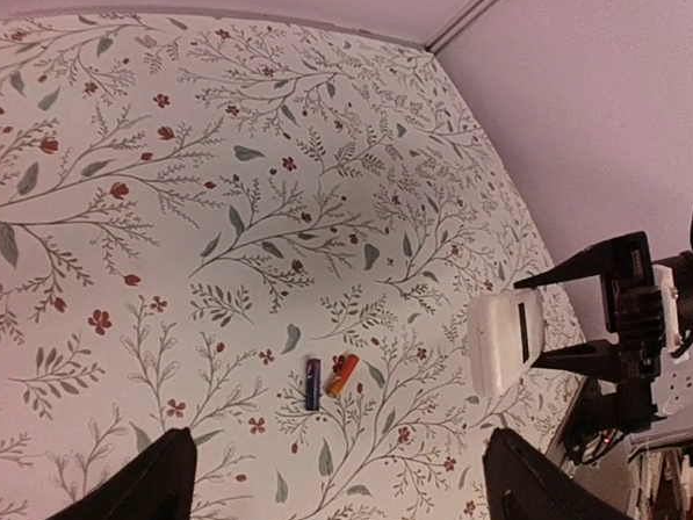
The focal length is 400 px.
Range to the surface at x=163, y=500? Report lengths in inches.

Roughly 3.0 inches

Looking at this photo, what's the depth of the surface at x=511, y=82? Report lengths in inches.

Roughly 27.8 inches

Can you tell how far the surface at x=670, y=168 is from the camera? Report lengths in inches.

Roughly 21.1 inches

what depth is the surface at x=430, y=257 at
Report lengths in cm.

Roughly 46.6 centimetres

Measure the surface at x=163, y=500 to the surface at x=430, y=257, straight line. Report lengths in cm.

Roughly 42.0 centimetres

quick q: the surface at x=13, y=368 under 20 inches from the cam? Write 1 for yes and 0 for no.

1

